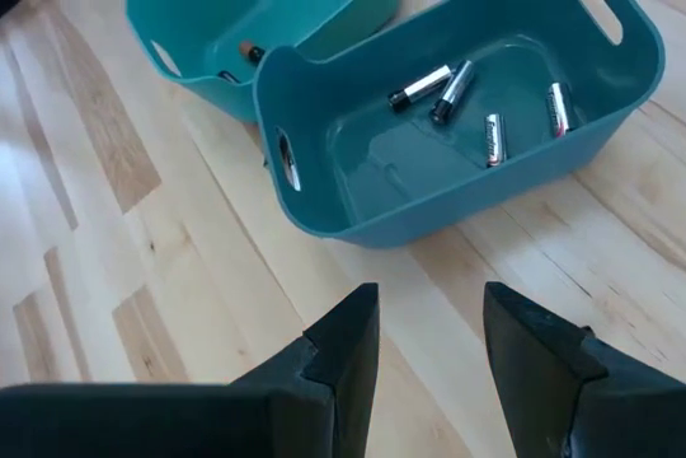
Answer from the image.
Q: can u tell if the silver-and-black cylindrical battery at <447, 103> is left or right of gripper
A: Right.
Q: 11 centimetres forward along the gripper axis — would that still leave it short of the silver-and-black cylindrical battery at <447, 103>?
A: Yes.
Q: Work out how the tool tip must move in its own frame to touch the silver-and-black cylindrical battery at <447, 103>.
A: Right by 3.1 centimetres, up by 3.9 centimetres, forward by 20.4 centimetres.
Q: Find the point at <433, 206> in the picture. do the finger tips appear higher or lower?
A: Lower.
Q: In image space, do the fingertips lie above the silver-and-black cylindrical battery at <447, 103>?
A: No.
